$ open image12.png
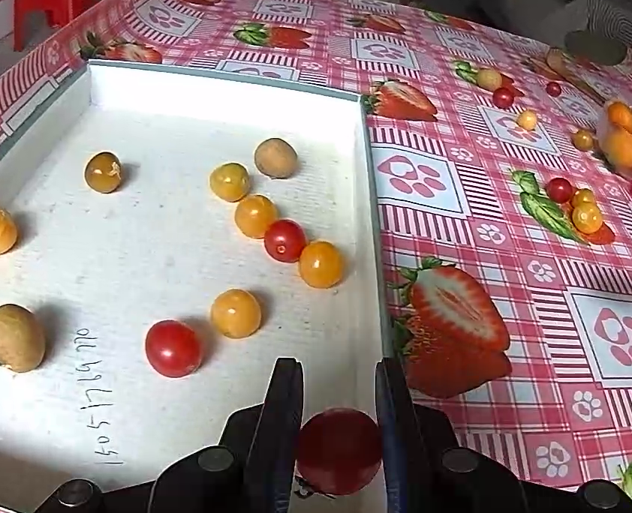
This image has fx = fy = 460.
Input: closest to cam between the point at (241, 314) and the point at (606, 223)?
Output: The point at (241, 314).
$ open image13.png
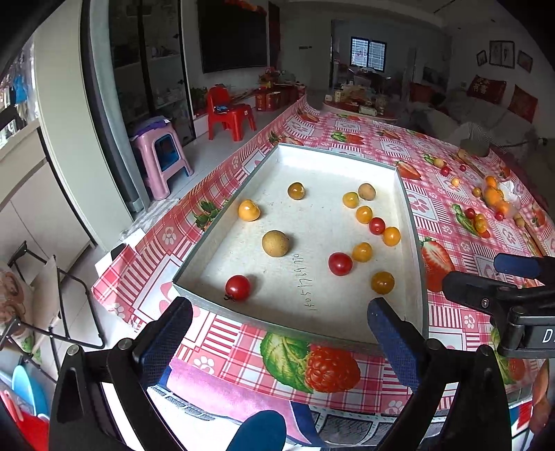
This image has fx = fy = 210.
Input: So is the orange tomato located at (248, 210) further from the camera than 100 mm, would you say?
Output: Yes.
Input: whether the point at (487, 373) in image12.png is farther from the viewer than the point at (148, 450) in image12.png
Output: Yes.
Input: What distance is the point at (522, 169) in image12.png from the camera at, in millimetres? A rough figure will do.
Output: Approx. 351 mm.
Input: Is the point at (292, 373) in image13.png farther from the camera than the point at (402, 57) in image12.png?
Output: No.
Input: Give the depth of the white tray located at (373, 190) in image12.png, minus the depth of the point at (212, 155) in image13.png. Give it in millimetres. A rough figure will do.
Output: -1441 mm.
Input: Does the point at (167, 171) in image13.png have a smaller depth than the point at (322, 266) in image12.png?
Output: No.
